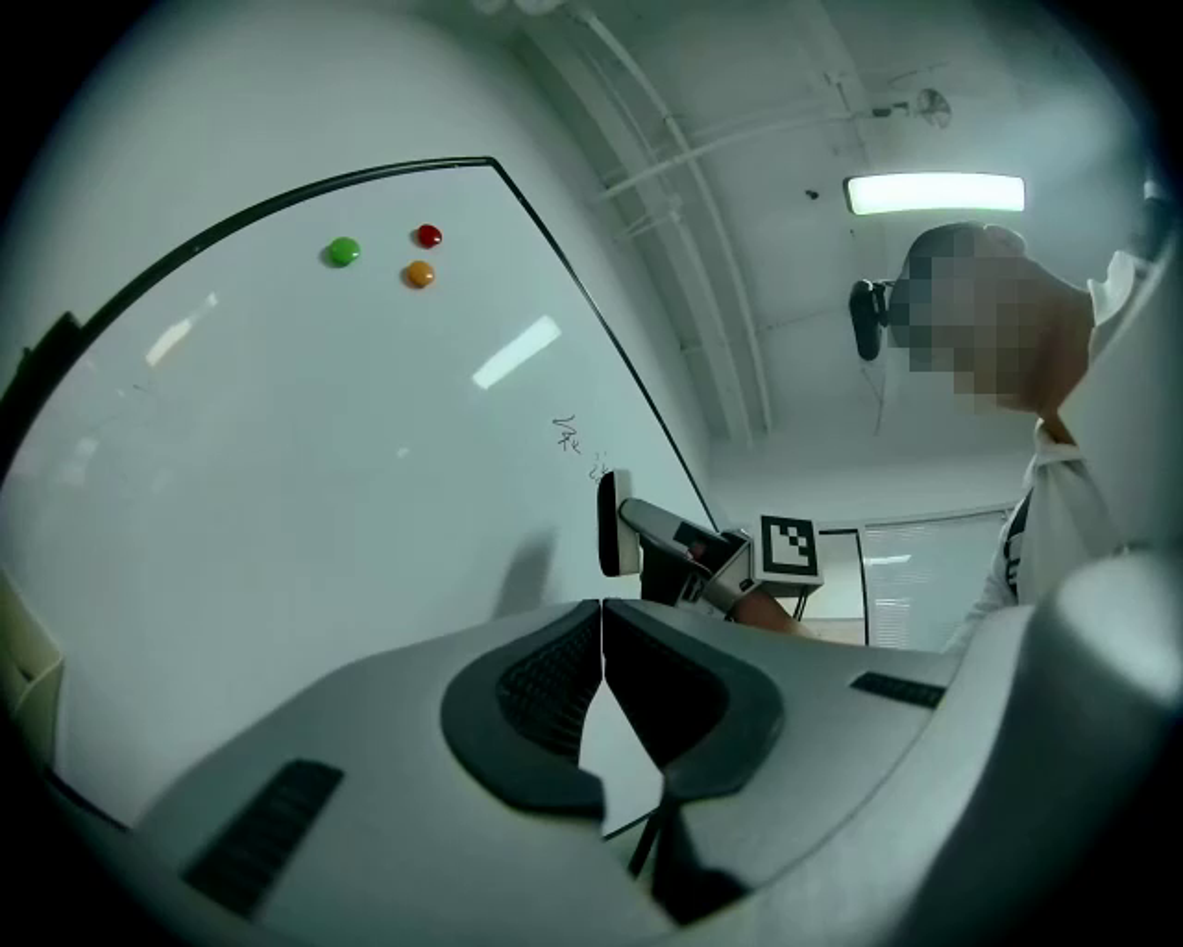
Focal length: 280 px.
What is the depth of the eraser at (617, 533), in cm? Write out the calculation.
Actual size ≈ 10.6 cm
Endpoints: (612, 472), (621, 575)
Size in the image = sqrt((621 - 612)^2 + (575 - 472)^2) = 103 px
Distance = focal length * actual size / size in the image = 280 * 10.6 / 103 = 28.8 cm
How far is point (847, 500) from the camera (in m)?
1.766
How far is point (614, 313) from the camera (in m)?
1.310
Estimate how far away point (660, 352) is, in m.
1.829
